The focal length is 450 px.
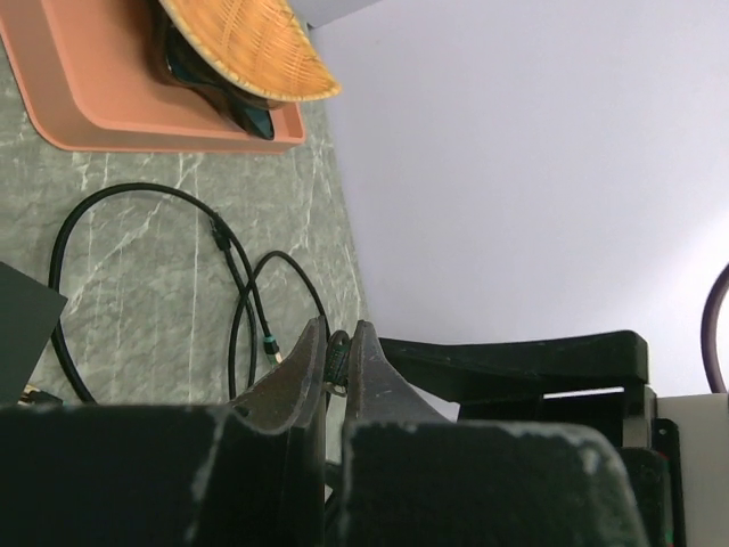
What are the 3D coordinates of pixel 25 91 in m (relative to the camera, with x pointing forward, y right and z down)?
(0.288, -0.220, -0.120)

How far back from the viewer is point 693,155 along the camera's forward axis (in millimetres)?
642

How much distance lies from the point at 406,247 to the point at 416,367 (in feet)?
2.032

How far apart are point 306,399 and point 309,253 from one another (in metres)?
0.555

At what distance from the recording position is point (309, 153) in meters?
0.687

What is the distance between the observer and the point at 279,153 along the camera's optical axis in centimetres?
59.5

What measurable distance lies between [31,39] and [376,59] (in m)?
0.595

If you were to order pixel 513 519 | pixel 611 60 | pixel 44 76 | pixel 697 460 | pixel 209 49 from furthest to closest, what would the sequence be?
pixel 611 60 → pixel 209 49 → pixel 44 76 → pixel 697 460 → pixel 513 519

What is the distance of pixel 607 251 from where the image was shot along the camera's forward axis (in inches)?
27.68

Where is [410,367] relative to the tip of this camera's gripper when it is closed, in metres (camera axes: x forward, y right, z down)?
(0.054, 0.028, 0.024)

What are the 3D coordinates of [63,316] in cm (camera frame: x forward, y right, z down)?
(28.9, -19.6, 2.6)

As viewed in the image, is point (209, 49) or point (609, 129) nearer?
point (209, 49)

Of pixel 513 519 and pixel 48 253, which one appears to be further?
pixel 48 253

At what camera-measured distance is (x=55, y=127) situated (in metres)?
0.293

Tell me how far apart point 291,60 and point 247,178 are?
13.7 centimetres

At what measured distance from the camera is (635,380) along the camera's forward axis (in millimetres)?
168

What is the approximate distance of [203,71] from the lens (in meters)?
0.369

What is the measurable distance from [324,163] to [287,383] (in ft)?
2.220

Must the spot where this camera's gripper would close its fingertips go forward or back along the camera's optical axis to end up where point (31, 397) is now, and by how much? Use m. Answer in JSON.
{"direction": "forward", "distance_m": 0.102}

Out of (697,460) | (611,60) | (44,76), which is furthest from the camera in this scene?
(611,60)

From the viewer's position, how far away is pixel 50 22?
0.901 feet

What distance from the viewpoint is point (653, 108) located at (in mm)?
650

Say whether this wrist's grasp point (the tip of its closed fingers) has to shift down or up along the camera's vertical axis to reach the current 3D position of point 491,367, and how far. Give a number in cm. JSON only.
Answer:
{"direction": "down", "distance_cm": 2.1}

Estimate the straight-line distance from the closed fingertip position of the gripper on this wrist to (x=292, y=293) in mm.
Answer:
426

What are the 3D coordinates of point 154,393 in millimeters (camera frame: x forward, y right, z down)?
(346, -163, 91)

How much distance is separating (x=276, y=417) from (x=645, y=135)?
0.769 m

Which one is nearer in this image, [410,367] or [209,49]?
[410,367]
